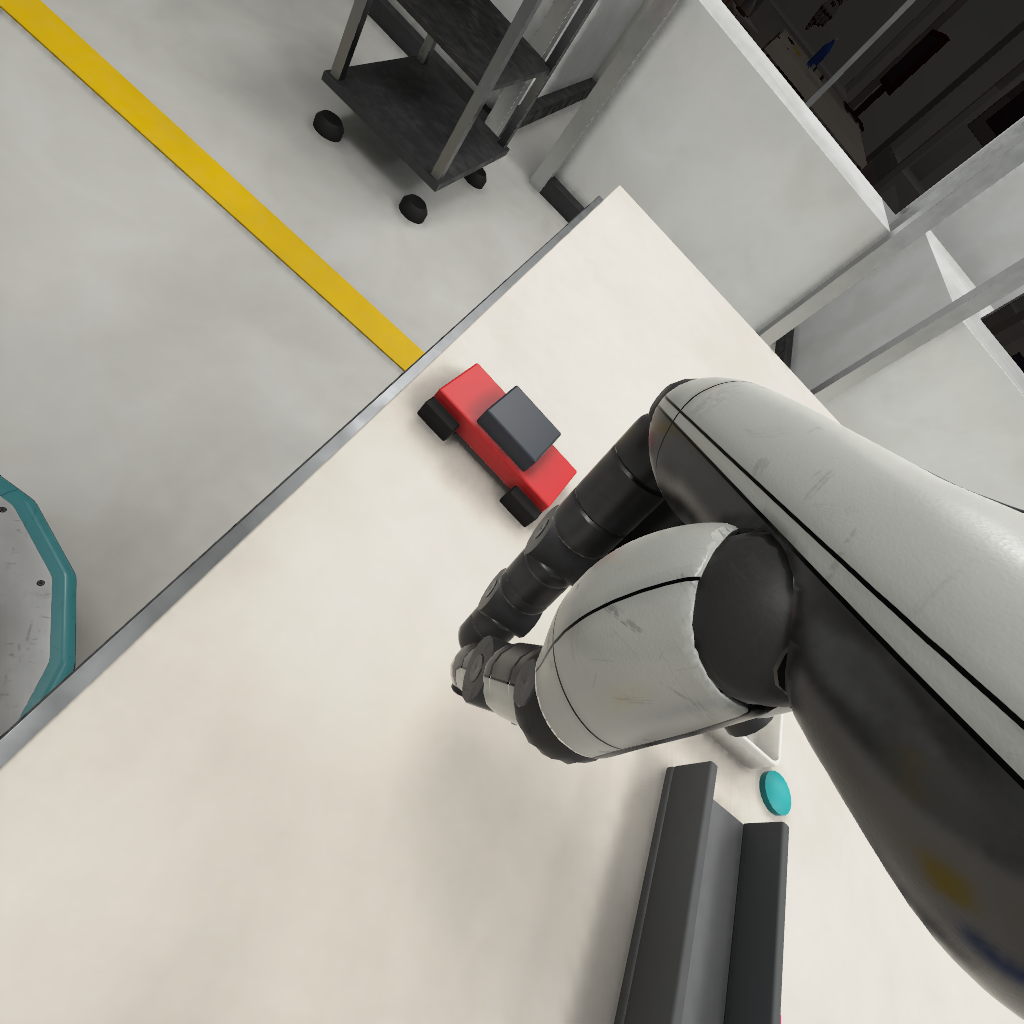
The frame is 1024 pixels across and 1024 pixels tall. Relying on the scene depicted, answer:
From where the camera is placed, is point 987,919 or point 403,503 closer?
point 987,919

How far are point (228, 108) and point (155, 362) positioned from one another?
103.0cm

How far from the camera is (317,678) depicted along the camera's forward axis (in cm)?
32.8

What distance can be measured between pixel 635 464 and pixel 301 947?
10.97 inches

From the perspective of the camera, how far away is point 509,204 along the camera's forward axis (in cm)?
248.1

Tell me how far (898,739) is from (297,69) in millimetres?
2660

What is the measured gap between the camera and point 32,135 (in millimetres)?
1322

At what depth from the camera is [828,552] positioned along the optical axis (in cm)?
8.8

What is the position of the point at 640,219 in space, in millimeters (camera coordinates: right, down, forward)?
(212, -483, 935)

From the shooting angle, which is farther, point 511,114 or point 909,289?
point 909,289

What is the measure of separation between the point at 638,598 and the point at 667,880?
361 mm

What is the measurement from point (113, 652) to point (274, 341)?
4.331 ft

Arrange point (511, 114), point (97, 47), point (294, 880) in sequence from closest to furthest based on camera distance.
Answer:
point (294, 880)
point (97, 47)
point (511, 114)

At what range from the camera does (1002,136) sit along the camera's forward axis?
10.357 ft

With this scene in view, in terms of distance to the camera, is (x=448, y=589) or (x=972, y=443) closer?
(x=448, y=589)

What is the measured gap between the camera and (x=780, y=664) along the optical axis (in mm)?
92

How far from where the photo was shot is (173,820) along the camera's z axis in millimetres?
264

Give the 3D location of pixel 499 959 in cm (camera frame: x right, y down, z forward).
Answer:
(-0.7, 25.1, 31.8)

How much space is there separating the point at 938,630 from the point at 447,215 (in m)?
2.407

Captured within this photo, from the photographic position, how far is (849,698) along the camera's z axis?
3.07 inches

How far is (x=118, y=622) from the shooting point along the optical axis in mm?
1005

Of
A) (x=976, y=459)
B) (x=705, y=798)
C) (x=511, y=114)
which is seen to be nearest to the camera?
(x=705, y=798)

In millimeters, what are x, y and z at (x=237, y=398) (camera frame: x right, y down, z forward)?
(-643, -266, 1327)
